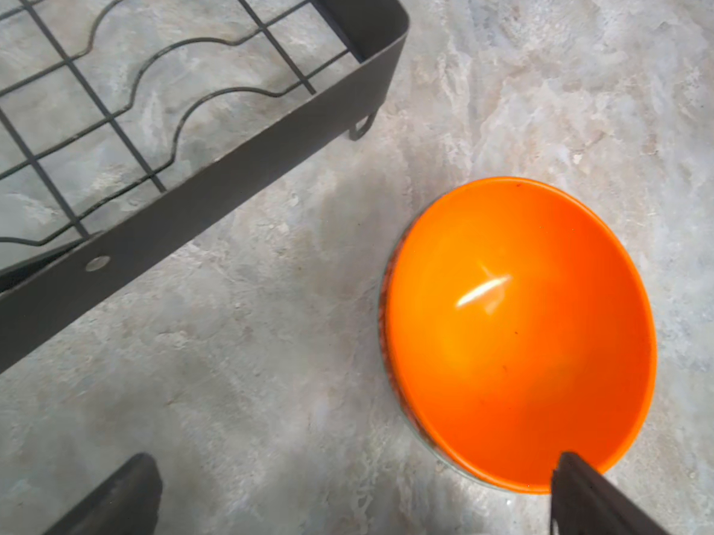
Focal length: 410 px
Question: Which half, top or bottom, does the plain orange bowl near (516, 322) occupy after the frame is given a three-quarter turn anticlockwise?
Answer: bottom

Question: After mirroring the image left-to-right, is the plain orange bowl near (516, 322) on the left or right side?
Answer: left

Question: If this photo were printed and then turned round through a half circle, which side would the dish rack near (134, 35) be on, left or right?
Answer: right

